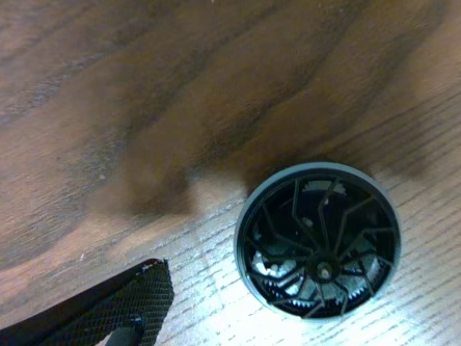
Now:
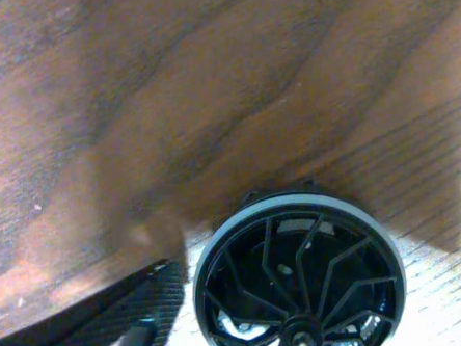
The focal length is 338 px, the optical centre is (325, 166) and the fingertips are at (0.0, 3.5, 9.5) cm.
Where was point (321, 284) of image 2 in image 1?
[337, 230]
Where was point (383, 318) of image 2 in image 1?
[384, 261]
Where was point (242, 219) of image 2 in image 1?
[276, 180]
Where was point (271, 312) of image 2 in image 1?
[298, 250]
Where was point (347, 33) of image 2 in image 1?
[356, 40]
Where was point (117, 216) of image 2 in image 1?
[167, 185]
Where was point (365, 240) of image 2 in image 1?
[371, 197]
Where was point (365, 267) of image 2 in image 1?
[371, 220]
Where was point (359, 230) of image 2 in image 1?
[366, 190]
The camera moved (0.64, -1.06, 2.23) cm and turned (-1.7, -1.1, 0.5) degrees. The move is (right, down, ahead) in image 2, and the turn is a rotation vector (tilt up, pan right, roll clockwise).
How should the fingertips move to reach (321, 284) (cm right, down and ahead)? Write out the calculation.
Match in image 1: (337, 230)
Lens distortion: small
Without the rotation = (337, 230) rotated by (1.7, 1.1, -0.5) degrees = (344, 220)
Parallax in y = 220 − 284 = -64 px
Pixels from centre = 220 − 166 = 54 px
Depth = (focal length × move down − pixels from centre × move ahead) ÷ parallax = (338 × (-1.06) − 54 × 2.23) ÷ (-64) = (-358.28 − 120.42) ÷ (-64) = -478.7 ÷ (-64) = 7.5 cm
Right of the camera = (x − centre x) × depth ÷ focal length = (321 − 325) × 7.5 ÷ 338 = -0.1 cm
Down from the camera = (y − centre y) × depth ÷ focal length = (284 − 166) × 7.5 ÷ 338 = 2.6 cm
From the fingertips = (right, down, depth) − fingertips = (-0.1, 2.6, 7.5) − (0.0, 3.5, 9.5) = (-0.1, -0.9, -2.0) cm
Would closing now pinch that exact spot? maybe
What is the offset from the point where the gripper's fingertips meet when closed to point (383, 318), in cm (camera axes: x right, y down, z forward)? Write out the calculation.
Match in image 1: (384, 261)
Lens distortion: small
Without the rotation = (384, 261) rotated by (1.7, 1.1, -0.5) degrees = (391, 250)
Parallax in y = 250 − 318 = -68 px
Pixels from centre = 250 − 166 = 84 px
Depth = (focal length × move down − pixels from centre × move ahead) ÷ parallax = (338 × (-1.06) − 84 × 2.23) ÷ (-68) = (-358.28 − 187.32) ÷ (-68) = -545.6 ÷ (-68) = 8.0 cm
Right of the camera = (x − centre x) × depth ÷ focal length = (383 − 325) × 8.0 ÷ 338 = 1.4 cm
Down from the camera = (y − centre y) × depth ÷ focal length = (318 − 166) × 8.0 ÷ 338 = 3.6 cm
From the fingertips = (right, down, depth) − fingertips = (1.4, 3.6, 8.0) − (0.0, 3.5, 9.5) = (1.4, 0.1, -1.5) cm
Would closing now pinch that exact spot? yes
